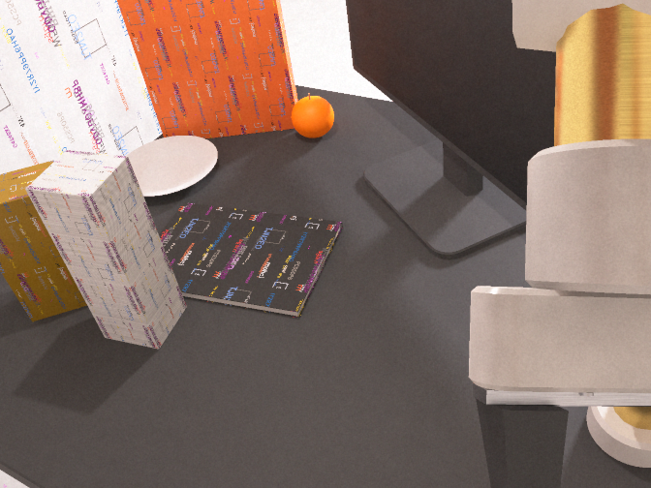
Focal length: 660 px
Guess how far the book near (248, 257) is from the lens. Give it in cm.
82.8 cm.
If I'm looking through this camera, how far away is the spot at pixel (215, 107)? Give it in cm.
103.5 cm.
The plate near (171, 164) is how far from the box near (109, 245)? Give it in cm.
40.0 cm.
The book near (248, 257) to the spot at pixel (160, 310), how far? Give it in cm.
13.8 cm.
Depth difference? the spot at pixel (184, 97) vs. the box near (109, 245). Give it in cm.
37.9 cm.
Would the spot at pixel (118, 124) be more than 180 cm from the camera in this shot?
No.
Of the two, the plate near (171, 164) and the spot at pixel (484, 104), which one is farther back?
The plate near (171, 164).
